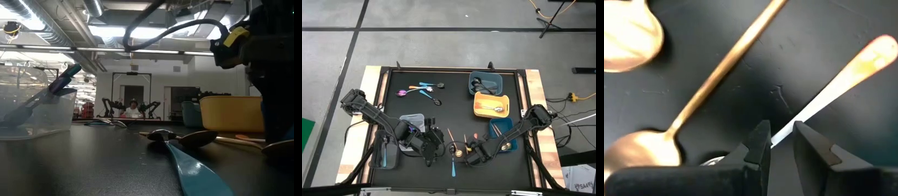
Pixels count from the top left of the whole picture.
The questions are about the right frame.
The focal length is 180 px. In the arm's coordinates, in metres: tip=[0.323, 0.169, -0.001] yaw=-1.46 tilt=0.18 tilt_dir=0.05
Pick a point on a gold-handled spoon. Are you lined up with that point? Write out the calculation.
Gold-handled spoon: pixel (850, 69)
Going straight down, the gripper lands at: (783, 129)
Error right in the picture ~ 0.039 m
Error up in the picture ~ 0.036 m
Picture right, in the arm's axes = (cos(yaw), sin(yaw)) = (cos(-1.46), sin(-1.46)) = (0.111, -0.994)
Picture up, in the arm's axes = (-sin(yaw), cos(yaw)) = (0.994, 0.111)
Move = error right * picture right + error up * picture up = 0.039 * (0.111, -0.994) + 0.036 * (0.994, 0.111) = (0.040, -0.035) m
Target = tip + move = (0.323, 0.169) + (0.040, -0.035) = (0.363, 0.134) m
Length of the move = sqrt(0.040**2 + (-0.035)**2) = 0.053 m
Lined up (within 0.02 m)? 0.053 >= 0.02, so no
